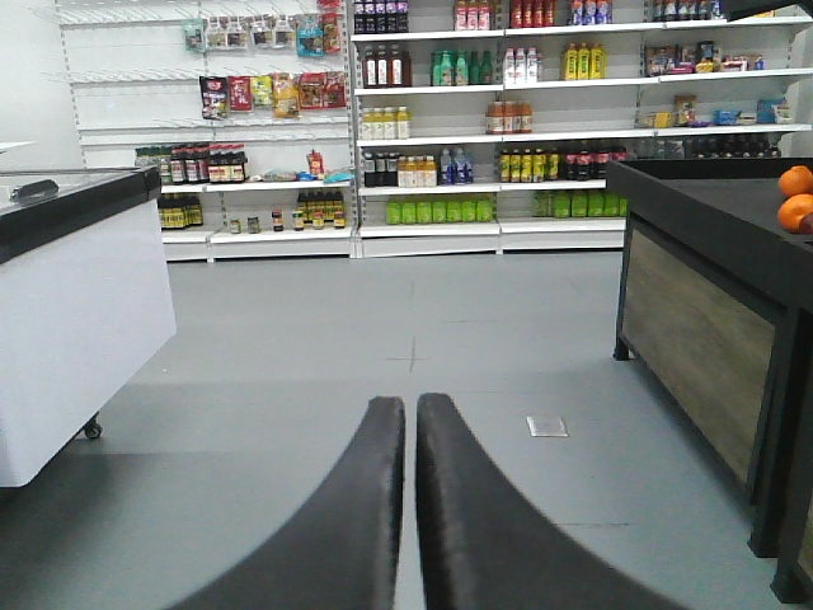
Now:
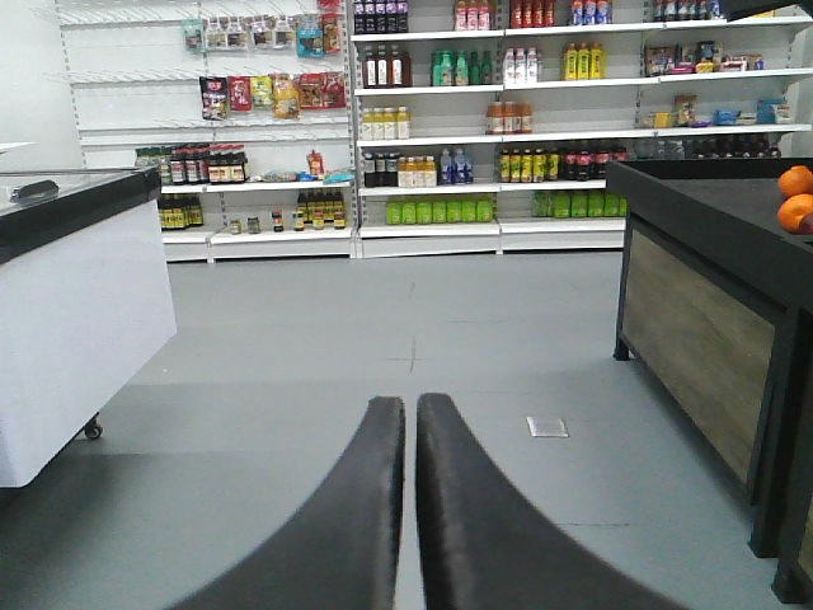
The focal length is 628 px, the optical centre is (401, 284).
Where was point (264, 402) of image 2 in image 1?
[264, 402]
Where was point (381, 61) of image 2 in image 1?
[381, 61]
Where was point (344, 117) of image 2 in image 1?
[344, 117]
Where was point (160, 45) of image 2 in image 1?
[160, 44]
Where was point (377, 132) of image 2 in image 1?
[377, 132]
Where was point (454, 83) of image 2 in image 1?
[454, 83]
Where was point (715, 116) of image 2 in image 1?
[715, 116]
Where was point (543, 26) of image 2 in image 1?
[542, 25]
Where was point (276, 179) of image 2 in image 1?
[276, 179]
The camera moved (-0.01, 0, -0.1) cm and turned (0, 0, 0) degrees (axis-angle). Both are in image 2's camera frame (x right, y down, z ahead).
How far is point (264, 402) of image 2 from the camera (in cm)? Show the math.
Match in image 1: (264, 402)
Lens distortion: small
Without the rotation = (264, 402) rotated by (0, 0, 0) degrees = (264, 402)
Disparity in x = 264 - 264 = 0 px, too small to triangulate
Depth by eye: about 220.5 cm
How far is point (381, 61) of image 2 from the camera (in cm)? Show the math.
Match in image 1: (381, 61)
Lens distortion: small
Without the rotation = (381, 61) rotated by (0, 0, 0) degrees = (381, 61)
Disparity in x = 381 - 381 = 0 px, too small to triangulate
Depth by eye: about 372.7 cm
